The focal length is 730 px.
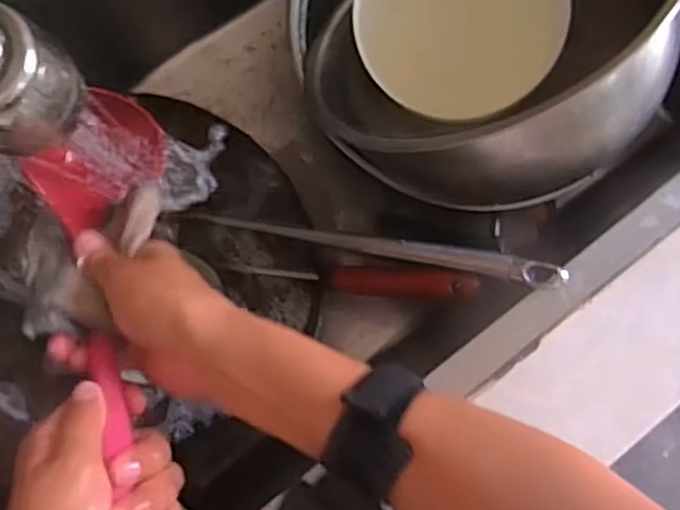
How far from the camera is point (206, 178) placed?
500 millimetres

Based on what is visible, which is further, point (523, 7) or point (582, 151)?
point (523, 7)

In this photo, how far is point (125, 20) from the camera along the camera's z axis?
654 mm

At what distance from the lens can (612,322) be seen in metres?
0.444

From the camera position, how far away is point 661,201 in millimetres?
453

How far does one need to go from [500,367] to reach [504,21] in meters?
0.268

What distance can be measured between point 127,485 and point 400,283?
25.4 cm

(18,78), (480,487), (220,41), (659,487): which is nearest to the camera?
(18,78)

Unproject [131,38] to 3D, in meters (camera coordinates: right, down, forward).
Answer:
(-0.181, -0.192, 0.664)

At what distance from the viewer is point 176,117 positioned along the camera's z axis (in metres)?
0.613

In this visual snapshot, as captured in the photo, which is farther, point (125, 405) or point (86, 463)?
point (125, 405)

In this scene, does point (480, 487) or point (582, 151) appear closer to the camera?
point (480, 487)

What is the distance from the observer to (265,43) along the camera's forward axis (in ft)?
2.216

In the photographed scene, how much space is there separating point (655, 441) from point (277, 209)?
36.11 inches

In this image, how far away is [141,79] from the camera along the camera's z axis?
681 millimetres

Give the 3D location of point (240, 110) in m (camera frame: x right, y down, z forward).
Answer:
(-0.087, -0.130, 0.664)

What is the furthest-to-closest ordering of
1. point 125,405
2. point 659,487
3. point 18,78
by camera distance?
point 659,487 → point 125,405 → point 18,78

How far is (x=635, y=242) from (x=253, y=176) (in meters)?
0.300

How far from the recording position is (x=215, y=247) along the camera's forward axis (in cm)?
59.0

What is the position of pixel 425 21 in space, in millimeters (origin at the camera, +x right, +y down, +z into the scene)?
(69, -183, 572)

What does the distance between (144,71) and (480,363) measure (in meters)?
0.425

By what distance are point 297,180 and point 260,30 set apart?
14.0 centimetres

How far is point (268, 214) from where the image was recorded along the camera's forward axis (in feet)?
1.931
